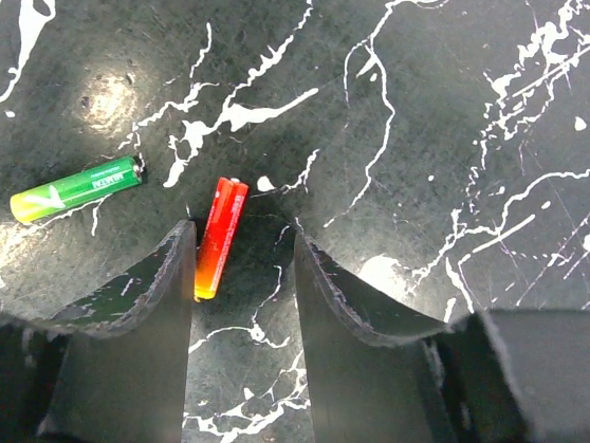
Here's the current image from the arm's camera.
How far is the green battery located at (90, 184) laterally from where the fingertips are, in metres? Probably 0.054 m left.
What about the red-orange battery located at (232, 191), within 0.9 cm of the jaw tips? No.
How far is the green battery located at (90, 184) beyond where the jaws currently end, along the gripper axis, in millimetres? 10 mm from the fingertips.
